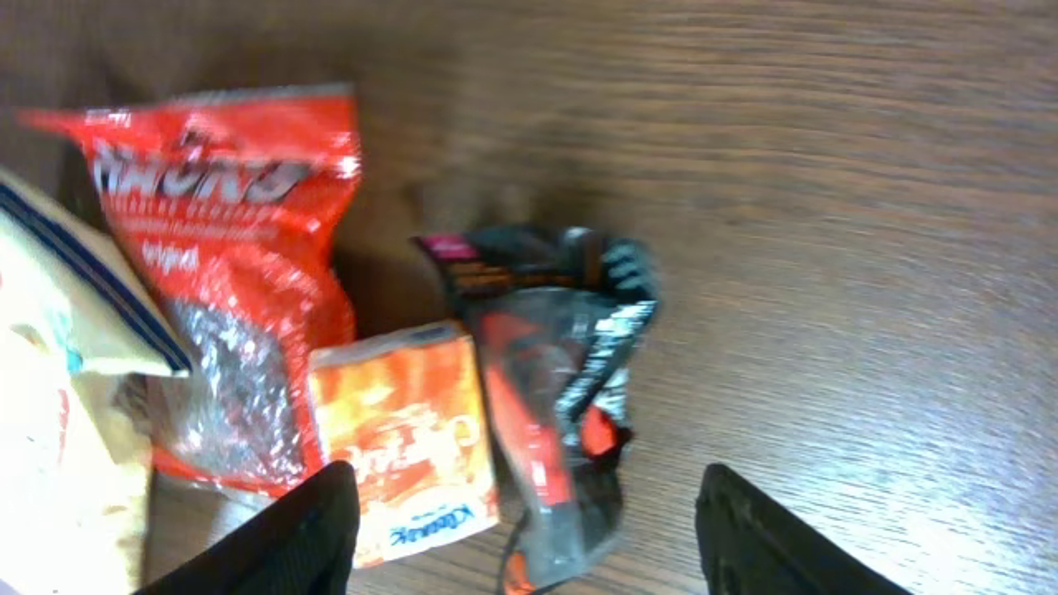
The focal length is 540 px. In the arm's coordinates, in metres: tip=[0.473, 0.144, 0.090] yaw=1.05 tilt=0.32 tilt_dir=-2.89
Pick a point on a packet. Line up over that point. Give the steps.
Packet: pixel (394, 382)
Where the gripper would land: (578, 363)
Offset right in the image ≈ -0.056 m
Offset up in the image ≈ -0.008 m
Image right, in the arm's axes = (cos(yaw), sin(yaw)) = (cos(1.05), sin(1.05)) = (0.498, 0.867)
Image up, in the arm's axes = (-sin(yaw), cos(yaw)) = (-0.867, 0.498)
Move = offset right × image right + offset up × image up = -0.056 × (0.498, 0.867) + (-0.008) × (-0.867, 0.498) = (-0.021, -0.053) m
New position = tip + move = (0.473, 0.144) + (-0.021, -0.053) = (0.452, 0.091) m
Length of the move = √((-0.021)² + (-0.053)²) = 0.057 m
Lined up before moving (within 0.02 m)? 0.057 ≥ 0.02, so no
